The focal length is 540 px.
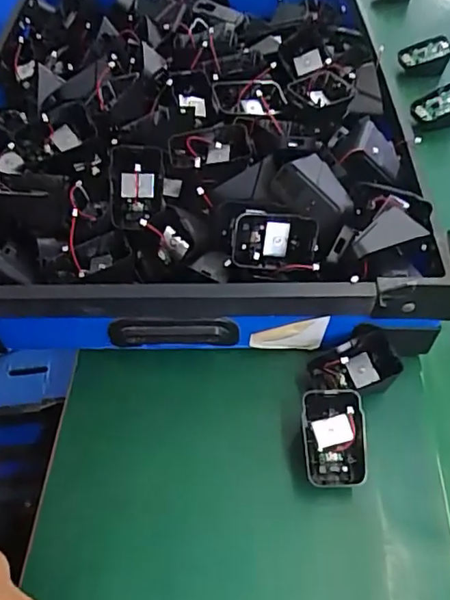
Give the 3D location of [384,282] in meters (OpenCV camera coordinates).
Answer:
(0.118, -0.012, 0.405)

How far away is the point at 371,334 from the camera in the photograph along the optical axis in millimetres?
435

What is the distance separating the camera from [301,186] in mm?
462

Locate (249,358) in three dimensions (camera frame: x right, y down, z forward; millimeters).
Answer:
(21, 51, 467)

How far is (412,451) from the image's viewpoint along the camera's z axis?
0.435m

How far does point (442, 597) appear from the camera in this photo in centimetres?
35.1

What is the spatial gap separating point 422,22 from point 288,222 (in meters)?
0.820

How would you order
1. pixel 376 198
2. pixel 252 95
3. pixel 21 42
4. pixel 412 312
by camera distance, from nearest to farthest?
pixel 412 312 < pixel 376 198 < pixel 252 95 < pixel 21 42

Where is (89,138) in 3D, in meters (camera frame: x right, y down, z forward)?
(-0.119, -0.140, 0.486)

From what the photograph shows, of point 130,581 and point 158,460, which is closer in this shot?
point 130,581

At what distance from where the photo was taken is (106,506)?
40.5 centimetres

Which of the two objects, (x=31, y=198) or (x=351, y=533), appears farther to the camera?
(x=31, y=198)

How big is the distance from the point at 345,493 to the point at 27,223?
12.94 inches

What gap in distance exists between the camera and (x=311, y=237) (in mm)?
439

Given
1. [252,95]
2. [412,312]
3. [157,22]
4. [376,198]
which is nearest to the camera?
[412,312]

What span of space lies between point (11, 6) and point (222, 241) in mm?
898

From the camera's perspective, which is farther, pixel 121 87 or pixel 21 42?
pixel 21 42

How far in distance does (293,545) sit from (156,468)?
0.389ft

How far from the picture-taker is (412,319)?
0.428 meters

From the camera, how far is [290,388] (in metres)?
0.443

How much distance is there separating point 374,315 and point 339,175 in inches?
5.13

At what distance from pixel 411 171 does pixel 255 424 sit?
29.9cm

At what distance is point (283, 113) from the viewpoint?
1.757ft
